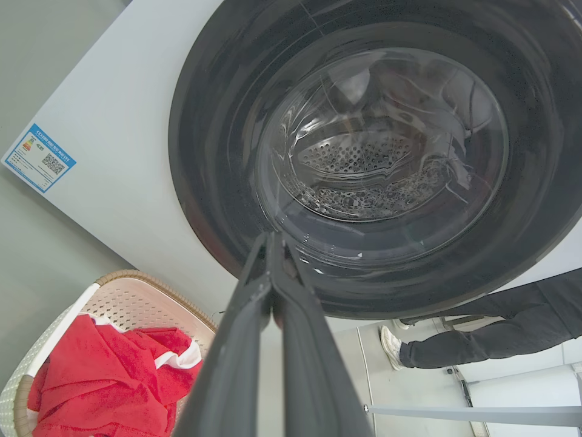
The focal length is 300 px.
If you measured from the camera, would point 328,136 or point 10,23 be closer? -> Point 328,136 is in front.
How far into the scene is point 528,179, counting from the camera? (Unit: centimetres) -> 34.8 cm, roughly.
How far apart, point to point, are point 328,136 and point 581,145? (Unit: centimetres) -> 25.8 cm
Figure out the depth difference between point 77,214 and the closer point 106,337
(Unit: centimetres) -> 7.0 cm more distance.
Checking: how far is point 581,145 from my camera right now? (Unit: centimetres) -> About 30.5 cm.
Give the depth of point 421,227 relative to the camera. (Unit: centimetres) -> Depth: 45.4 cm.
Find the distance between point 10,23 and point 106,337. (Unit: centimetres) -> About 59.6 cm apart.
